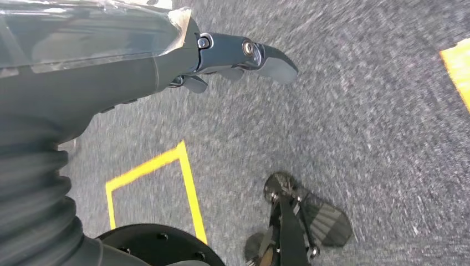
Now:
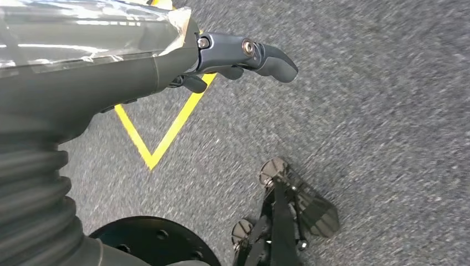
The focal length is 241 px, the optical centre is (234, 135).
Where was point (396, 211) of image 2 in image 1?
[407, 213]
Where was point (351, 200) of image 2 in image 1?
[359, 205]
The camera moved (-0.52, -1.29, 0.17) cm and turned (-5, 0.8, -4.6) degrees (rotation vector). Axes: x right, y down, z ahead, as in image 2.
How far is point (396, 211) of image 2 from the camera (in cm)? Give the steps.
Match in image 1: (407, 213)
Lens distortion: small
Corrected for the turn = (407, 213) rotated by (5, -0.8, 4.6) degrees = (392, 203)
Parallax in y = 203 - 211 = -8 px, too small to triangulate
Depth by eye ≈ 37.4 cm
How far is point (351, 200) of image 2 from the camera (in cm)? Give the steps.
Match in image 1: (359, 205)
Lens distortion: small
Corrected for the turn = (359, 205) rotated by (5, -0.8, 4.6) degrees = (347, 192)
Parallax in y = 192 - 200 = -8 px, too small to triangulate
Depth by eye ≈ 40.7 cm
